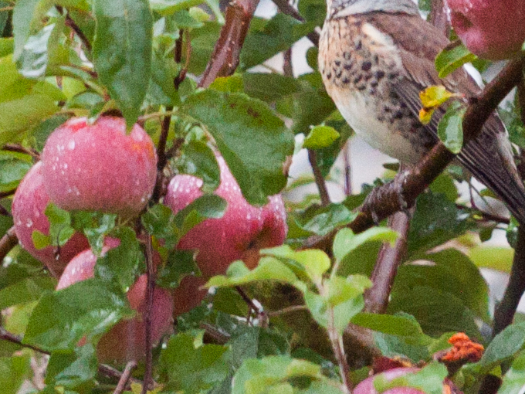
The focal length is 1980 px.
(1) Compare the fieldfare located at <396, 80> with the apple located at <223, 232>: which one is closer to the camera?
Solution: The apple
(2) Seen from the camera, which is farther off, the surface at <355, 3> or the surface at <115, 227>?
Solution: The surface at <355, 3>
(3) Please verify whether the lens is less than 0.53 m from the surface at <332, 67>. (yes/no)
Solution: No
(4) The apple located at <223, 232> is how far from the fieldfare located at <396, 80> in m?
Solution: Around 0.43 m
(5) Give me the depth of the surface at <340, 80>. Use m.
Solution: Around 1.27 m
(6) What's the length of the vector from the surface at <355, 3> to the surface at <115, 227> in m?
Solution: Around 0.50 m
